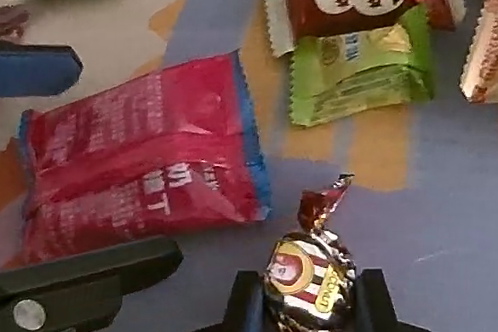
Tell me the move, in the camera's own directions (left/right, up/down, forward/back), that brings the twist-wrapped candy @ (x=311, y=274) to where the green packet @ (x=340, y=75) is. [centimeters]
Right 0.8 centimetres; up 4.7 centimetres; forward 3.5 centimetres

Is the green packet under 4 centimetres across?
Yes

